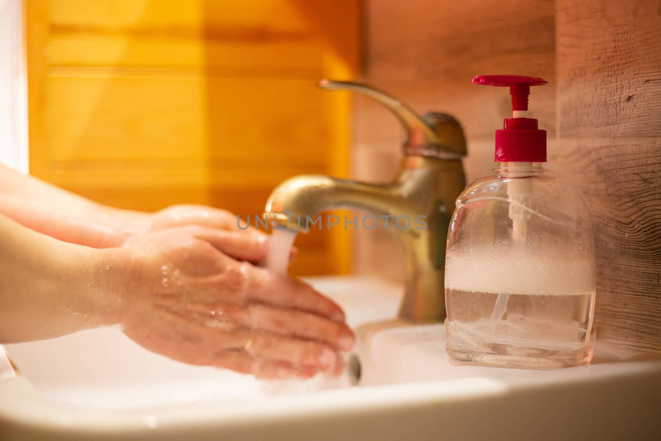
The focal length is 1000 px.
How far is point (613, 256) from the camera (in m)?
0.622
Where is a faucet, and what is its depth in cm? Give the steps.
Location: (395, 199)
Endpoints: (340, 82), (445, 316)
Size in pixels = sqrt((445 - 340)^2 + (316 - 82)^2) = 256 px
Real size ≈ 18.2 cm
Depth = focal length * real size / size in pixels = 1000 * 18.2 / 256 = 71.1 cm
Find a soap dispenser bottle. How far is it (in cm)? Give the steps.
Location: (520, 256)
Endpoints: (516, 75), (522, 367)
Size in pixels = sqrt((522 - 516)^2 + (367 - 75)^2) = 292 px
Real size ≈ 16.8 cm
Depth = focal length * real size / size in pixels = 1000 * 16.8 / 292 = 57.5 cm
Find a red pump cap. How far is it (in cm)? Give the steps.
Location: (517, 128)
Endpoints: (508, 75), (525, 161)
Size in pixels = sqrt((525 - 508)^2 + (161 - 75)^2) = 88 px
Real size ≈ 5.0 cm
Depth = focal length * real size / size in pixels = 1000 * 5.0 / 88 = 56.8 cm
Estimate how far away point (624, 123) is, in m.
0.612
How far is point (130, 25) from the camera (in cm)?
93.2
